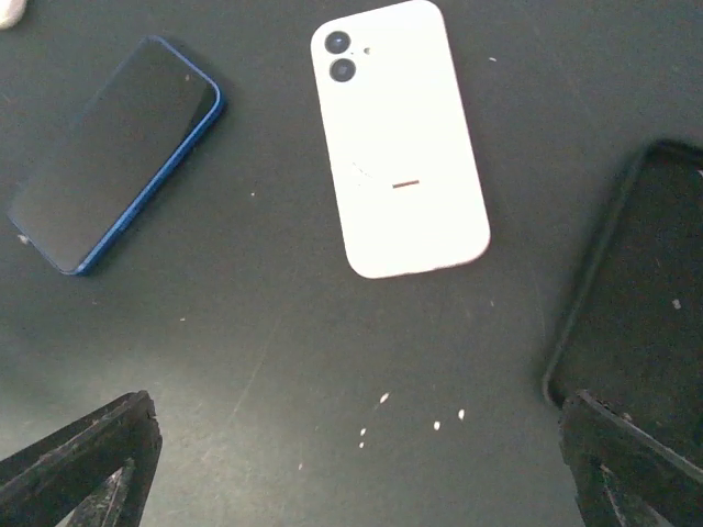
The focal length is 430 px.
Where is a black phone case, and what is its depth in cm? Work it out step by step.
Position in the image: (628, 343)
Opposite edges: (621, 406), (689, 145)
Size in pixels = sqrt((689 - 621)**2 + (406 - 145)**2) = 270 px
Actual size ~ 13.6 cm
Distance = focal length * actual size / size in pixels = 430 * 13.6 / 270 = 21.7 cm
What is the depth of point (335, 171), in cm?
23.5
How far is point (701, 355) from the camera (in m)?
0.20
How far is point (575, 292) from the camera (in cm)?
21.9
